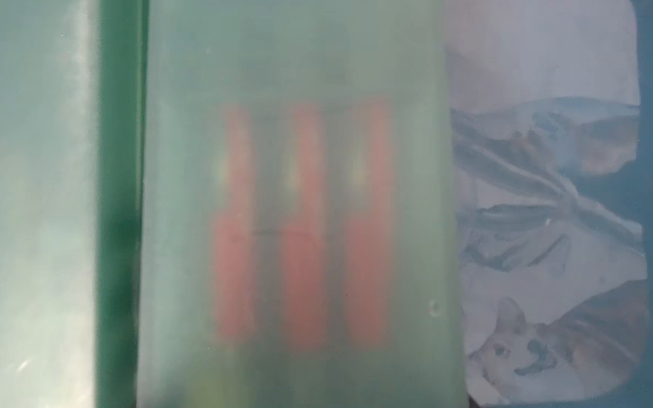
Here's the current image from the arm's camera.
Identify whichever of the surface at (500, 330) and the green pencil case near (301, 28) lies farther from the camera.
the surface at (500, 330)
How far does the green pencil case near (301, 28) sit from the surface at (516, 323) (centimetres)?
10.7 cm
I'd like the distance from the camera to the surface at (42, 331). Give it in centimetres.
8.4 cm
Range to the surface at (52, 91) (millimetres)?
85 mm
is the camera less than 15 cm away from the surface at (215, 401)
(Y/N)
Y
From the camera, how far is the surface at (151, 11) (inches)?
3.1 in
